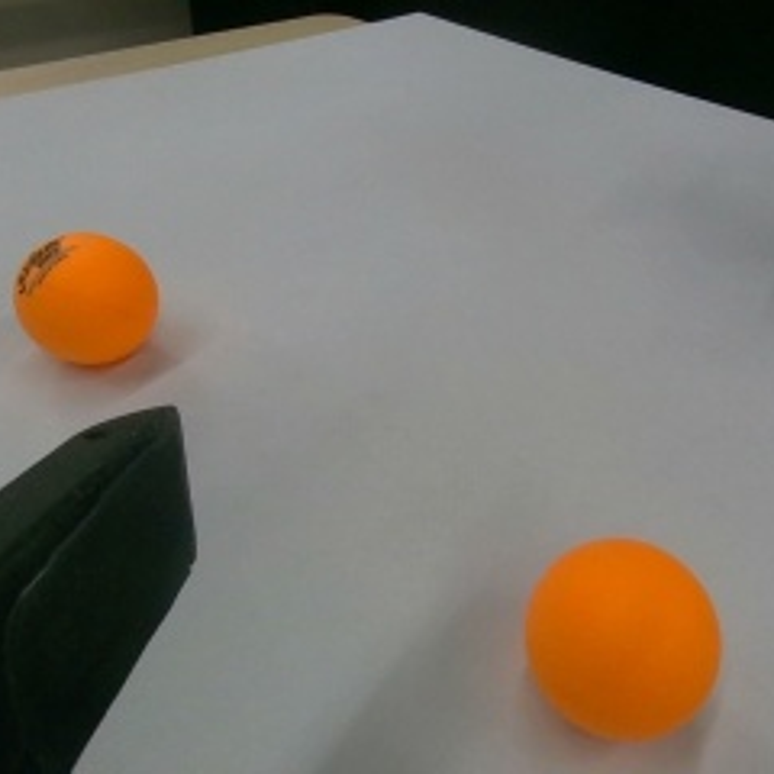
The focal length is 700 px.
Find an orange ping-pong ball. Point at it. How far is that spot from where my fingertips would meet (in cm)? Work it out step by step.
Where the fingertips would meet: at (508, 433), depth ≈ 11.4 cm
Orange ping-pong ball: at (620, 624), depth ≈ 13.4 cm
Ahead = object depth - fingertip depth = 13.4 - 11.4 = 2.0 cm
Right of the fingertips ≈ 2.3 cm
Down from the fingertips ≈ 3.8 cm
Total distance = sqrt(ahead^2 + right^2 + down^2) = sqrt(2.0^2 + 2.3^2 + 3.8^2) = 4.9 cm
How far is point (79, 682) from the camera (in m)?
0.065
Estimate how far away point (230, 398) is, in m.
0.220
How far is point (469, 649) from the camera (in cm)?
16.5
